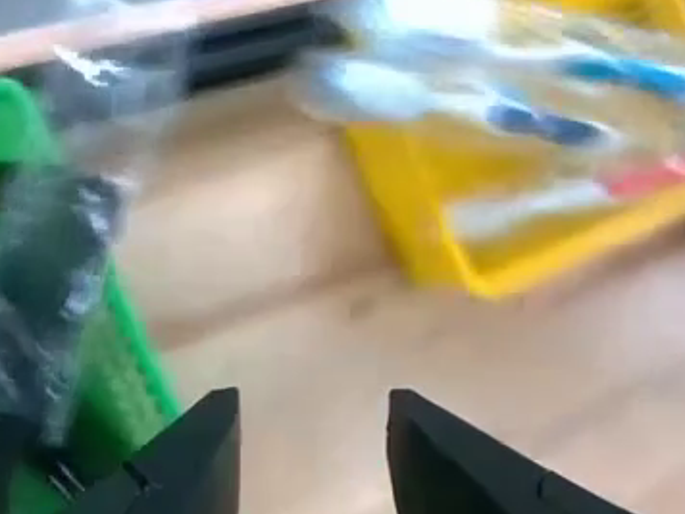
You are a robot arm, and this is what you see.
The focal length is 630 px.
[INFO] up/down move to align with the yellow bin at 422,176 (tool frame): Up 1 in.
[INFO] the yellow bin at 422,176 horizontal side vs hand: Right.
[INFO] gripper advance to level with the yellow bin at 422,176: 5 in.
